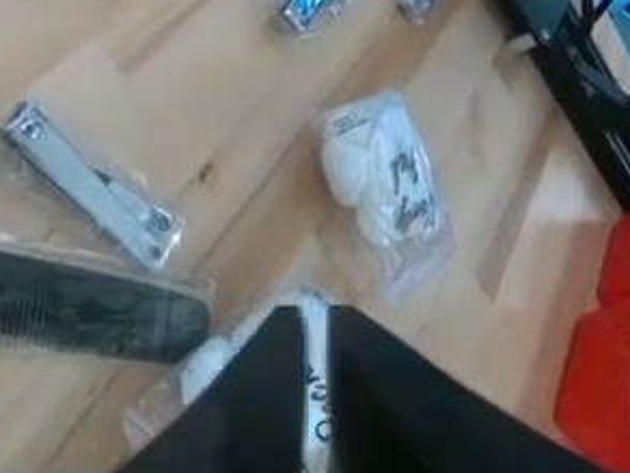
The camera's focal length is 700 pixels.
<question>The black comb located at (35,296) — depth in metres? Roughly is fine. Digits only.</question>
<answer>0.24</answer>
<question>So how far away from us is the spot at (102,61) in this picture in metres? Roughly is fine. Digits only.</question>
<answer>0.28</answer>
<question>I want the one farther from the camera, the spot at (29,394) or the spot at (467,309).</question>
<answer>spot at (467,309)</answer>
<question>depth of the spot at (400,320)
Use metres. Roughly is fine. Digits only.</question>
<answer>0.37</answer>
